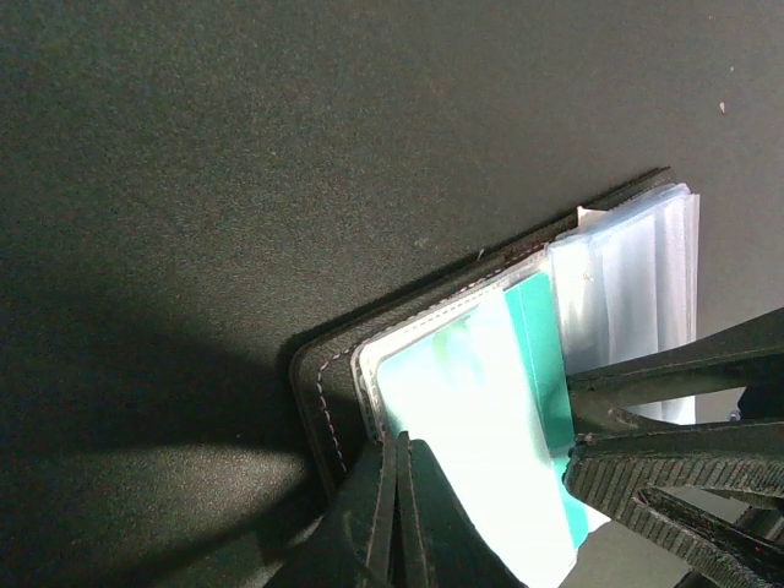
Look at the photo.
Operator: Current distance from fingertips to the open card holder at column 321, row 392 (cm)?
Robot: 2.3 centimetres
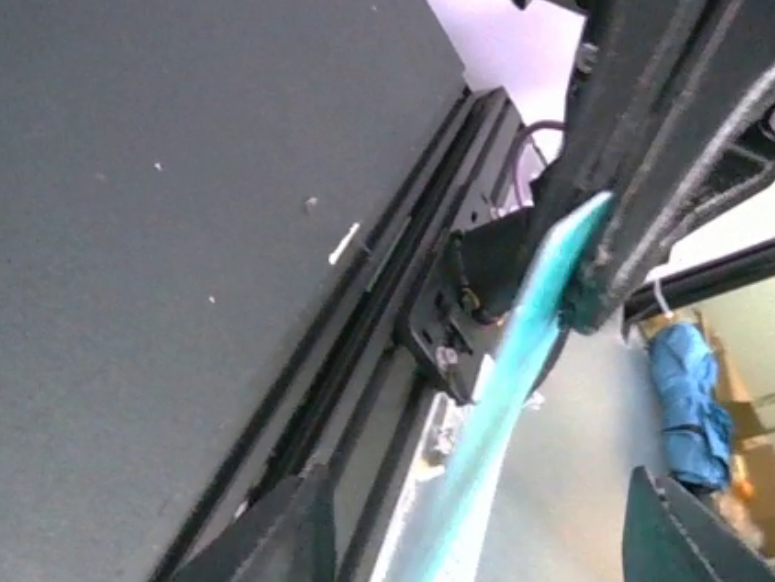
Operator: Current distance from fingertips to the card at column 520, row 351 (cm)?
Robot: 2.2 centimetres
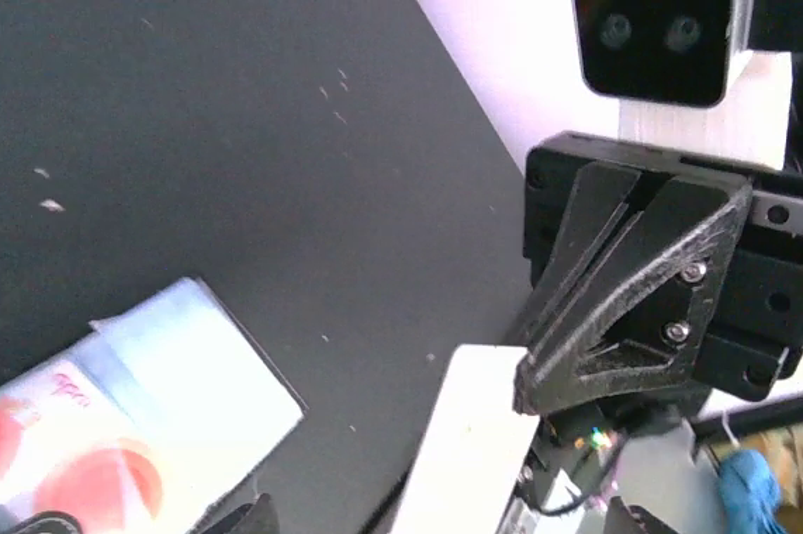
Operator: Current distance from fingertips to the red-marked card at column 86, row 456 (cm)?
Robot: 20.0 centimetres
